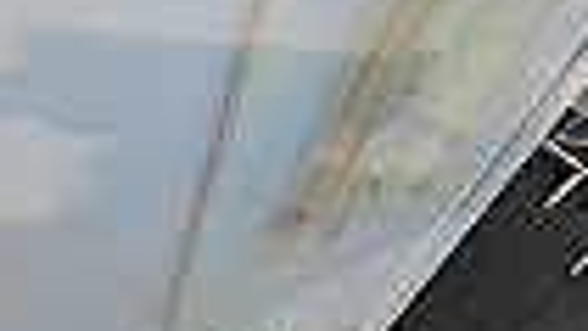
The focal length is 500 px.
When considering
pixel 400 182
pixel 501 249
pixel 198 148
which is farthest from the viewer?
pixel 501 249

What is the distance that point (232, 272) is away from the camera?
30.0 cm

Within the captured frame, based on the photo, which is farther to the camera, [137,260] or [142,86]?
[137,260]

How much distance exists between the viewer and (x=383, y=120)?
215 millimetres

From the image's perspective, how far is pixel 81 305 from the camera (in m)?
0.23

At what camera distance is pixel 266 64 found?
0.601 ft

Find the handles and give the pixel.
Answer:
(400, 137)

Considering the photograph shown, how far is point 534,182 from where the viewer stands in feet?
6.77

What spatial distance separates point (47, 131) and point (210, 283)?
160mm

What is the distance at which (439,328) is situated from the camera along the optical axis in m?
1.38

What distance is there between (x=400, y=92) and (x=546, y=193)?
2.07 m

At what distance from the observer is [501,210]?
6.082 ft

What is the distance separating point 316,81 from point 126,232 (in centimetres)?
10.0

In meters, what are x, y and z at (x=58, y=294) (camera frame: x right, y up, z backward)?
(-0.095, -0.052, -0.209)

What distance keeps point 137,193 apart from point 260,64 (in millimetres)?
69

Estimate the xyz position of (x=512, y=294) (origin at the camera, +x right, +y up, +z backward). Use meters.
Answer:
(0.683, -0.402, -1.556)

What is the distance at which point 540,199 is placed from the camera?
78.06 inches

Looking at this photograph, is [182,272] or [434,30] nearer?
[434,30]
